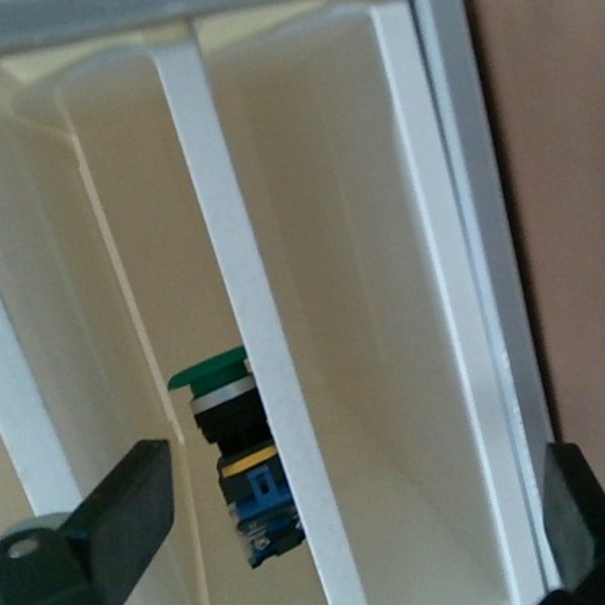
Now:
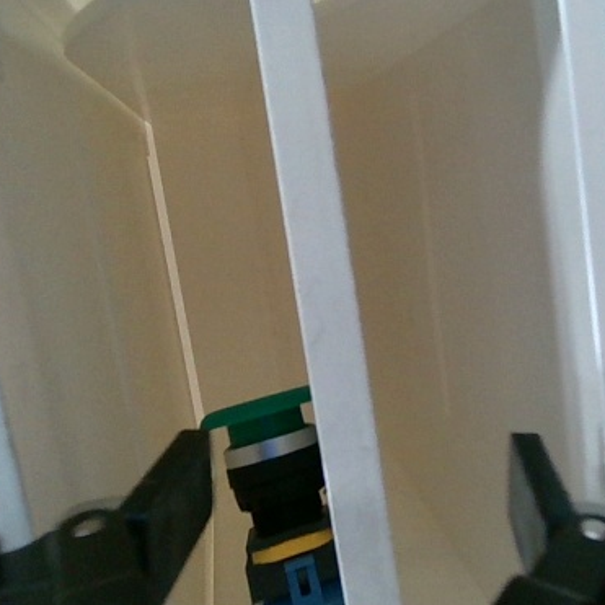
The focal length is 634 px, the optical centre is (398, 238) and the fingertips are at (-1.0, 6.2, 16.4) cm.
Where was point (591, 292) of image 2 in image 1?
[436, 257]
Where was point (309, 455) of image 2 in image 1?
[254, 395]
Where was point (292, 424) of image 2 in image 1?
[238, 374]
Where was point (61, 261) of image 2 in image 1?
[42, 277]
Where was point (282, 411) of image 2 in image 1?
[230, 365]
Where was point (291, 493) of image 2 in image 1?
[245, 423]
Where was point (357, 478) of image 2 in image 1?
[291, 414]
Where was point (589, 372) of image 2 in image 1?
[445, 312]
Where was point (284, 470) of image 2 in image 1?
[237, 408]
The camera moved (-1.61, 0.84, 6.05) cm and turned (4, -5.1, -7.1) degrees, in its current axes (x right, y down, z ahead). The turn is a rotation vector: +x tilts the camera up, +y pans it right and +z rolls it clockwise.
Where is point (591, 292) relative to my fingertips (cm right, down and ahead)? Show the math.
In image 1: (436, 257)
Lens distortion: small
Without the rotation = (436, 257) rotated by (-4, 5.1, 7.1) degrees = (488, 310)
Disparity in x = 488 − 591 = -103 px
Pixels from centre = 488 − 398 = 90 px
Depth = (focal length × move right − pixels from centre × move ahead) / disparity = (634 × (-1.61) − 90 × 6.05) / (-103) = (-1020.74 − 544.5) / (-103) = -1565.24 / (-103) = 15.2 cm
Right of the camera = (x − centre x) × depth / focal length = (591 − 398) × 15.2 / 634 = 4.6 cm
Down from the camera = (y − centre y) × depth / focal length = (292 − 238) × 15.2 / 634 = 1.3 cm
Offset = (right, down, depth) − fingertips = (4.6, 1.3, 15.2) − (-1.0, 6.2, 16.4) = (5.6, -4.9, -1.2) cm
Between the fingers? no
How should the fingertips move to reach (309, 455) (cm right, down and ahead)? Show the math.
In image 1: (254, 395)
Lens distortion: small
Without the rotation = (254, 395) rotated by (-4, 5.1, 7.1) degrees = (289, 424)
Disparity in y = 424 − 455 = -31 px
Pixels from centre = 424 − 238 = 186 px
Depth = (focal length × move down − pixels from centre × move ahead) / disparity = (634 × 0.84 − 186 × 6.05) / (-31) = (532.56 − 1125.3) / (-31) = -592.74 / (-31) = 19.1 cm
Right of the camera = (x − centre x) × depth / focal length = (309 − 398) × 19.1 / 634 = -2.7 cm
Down from the camera = (y − centre y) × depth / focal length = (455 − 238) × 19.1 / 634 = 6.5 cm
Offset = (right, down, depth) − fingertips = (-2.7, 6.5, 19.1) − (-1.0, 6.2, 16.4) = (-1.7, 0.3, 2.7) cm
Between the fingers? no
